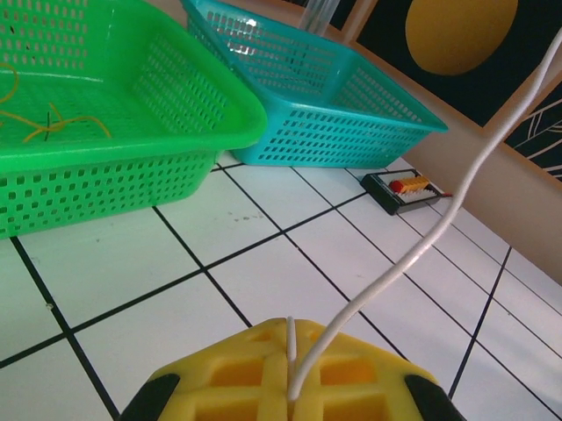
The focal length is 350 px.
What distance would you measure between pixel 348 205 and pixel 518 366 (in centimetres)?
24.4

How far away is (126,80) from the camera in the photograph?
1.250 ft

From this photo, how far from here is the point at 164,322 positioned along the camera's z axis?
8.94 inches

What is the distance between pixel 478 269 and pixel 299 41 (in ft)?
1.428

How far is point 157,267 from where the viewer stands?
25.5cm

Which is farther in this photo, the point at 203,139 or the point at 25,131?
the point at 25,131

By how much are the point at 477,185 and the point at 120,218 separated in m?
0.614

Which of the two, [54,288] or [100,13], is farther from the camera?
[100,13]

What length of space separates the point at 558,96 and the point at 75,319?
0.699m

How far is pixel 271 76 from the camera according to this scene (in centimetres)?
57.1

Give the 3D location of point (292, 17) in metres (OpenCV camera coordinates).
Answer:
(0.028, -0.407, 0.721)

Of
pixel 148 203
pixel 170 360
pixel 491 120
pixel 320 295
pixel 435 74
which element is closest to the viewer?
pixel 170 360

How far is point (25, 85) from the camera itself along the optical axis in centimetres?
32.9

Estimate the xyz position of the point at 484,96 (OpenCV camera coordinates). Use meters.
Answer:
(0.358, -0.202, 0.602)

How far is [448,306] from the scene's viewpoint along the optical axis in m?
0.373

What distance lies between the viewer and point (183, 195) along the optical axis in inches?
11.81

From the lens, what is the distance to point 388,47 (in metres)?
0.683

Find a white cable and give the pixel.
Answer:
(422, 247)
